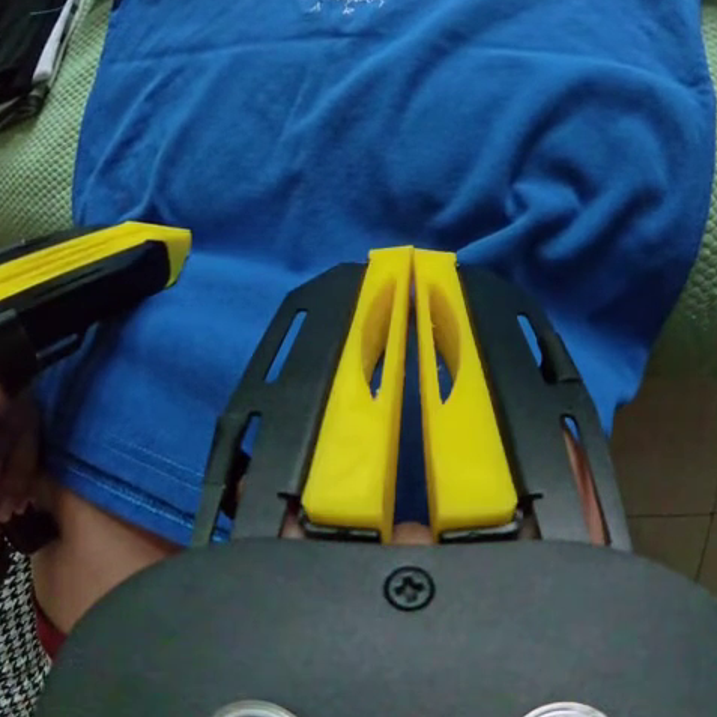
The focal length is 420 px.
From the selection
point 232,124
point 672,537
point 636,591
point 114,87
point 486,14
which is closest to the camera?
point 636,591

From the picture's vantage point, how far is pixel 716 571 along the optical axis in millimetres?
557

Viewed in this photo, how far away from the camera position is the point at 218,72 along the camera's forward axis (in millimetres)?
226

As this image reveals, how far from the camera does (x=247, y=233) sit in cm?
22.9

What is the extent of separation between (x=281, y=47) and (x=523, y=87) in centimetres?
15.3

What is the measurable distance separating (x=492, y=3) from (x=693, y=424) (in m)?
0.69

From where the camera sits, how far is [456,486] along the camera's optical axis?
0.222 feet

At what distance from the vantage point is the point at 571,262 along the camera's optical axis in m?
0.18

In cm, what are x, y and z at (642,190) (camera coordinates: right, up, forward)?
(13.6, 7.6, 15.9)

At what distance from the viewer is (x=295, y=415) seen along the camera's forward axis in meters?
0.08

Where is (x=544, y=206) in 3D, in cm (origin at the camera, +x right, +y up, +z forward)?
(8.6, 6.9, 17.2)

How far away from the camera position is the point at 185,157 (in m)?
0.24

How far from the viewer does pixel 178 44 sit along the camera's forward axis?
0.775 feet

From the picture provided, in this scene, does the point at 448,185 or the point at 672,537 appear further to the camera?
the point at 672,537

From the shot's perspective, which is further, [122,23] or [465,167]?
[122,23]

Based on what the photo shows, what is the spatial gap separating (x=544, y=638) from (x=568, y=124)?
20.6cm

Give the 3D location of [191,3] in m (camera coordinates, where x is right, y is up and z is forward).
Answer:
(-0.140, 0.254, 0.231)

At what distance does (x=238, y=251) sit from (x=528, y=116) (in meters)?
0.17

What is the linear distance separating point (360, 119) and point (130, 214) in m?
0.17

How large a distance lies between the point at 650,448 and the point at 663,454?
0.03 metres

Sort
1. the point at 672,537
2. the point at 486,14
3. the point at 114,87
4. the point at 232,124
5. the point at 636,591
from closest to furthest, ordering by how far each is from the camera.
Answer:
the point at 636,591
the point at 486,14
the point at 232,124
the point at 114,87
the point at 672,537

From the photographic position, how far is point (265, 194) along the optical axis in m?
0.22

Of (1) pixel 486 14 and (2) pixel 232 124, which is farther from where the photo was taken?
(2) pixel 232 124
